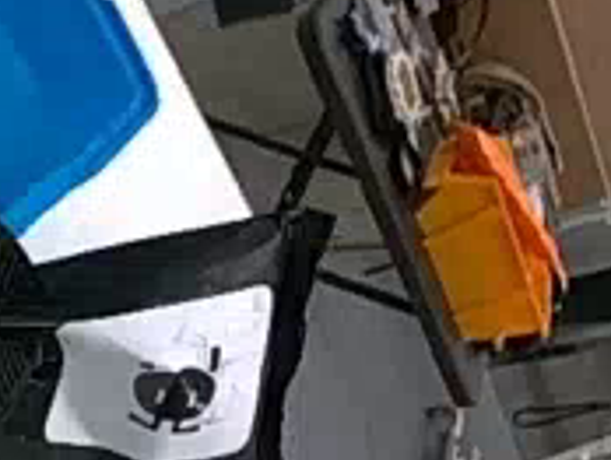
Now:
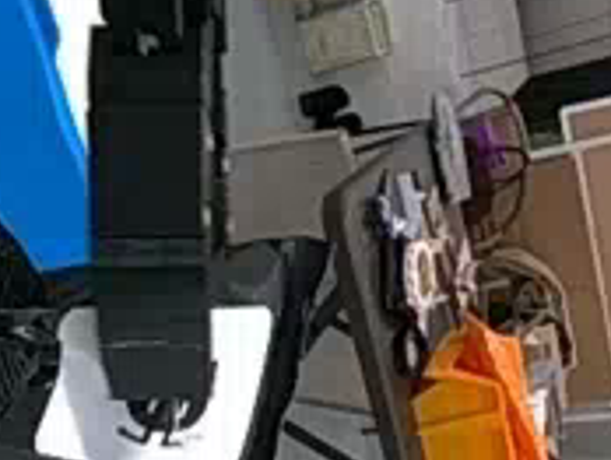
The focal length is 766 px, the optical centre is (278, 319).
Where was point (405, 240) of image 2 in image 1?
[383, 55]
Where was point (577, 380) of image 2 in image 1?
[566, 185]
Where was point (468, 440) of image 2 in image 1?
[473, 241]
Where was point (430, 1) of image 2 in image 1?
out of view
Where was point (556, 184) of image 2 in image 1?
out of view
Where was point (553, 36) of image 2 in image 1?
out of view
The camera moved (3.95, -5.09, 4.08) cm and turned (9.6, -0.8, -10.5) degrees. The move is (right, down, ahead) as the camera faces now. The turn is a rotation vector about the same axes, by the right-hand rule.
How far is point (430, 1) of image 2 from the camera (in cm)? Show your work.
In image 1: out of view, so can't triangulate
Estimated depth ≈ 309.5 cm
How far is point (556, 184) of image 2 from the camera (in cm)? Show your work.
In image 1: out of view, so can't triangulate
Estimated depth ≈ 317.2 cm
